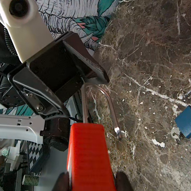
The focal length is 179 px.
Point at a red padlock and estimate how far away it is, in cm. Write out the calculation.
Pixel: (91, 171)
Opposite edges: (70, 178), (113, 176)
Size in the image = √((113 - 70)² + (178 - 176)²) = 43 px
Physical size ≈ 2.0 cm
Distance = focal length · physical size / size in the image = 179 · 2.0 / 43 = 8.3 cm
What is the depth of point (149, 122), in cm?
37.1
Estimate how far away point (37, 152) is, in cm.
82.7
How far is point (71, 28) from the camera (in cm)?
72.2
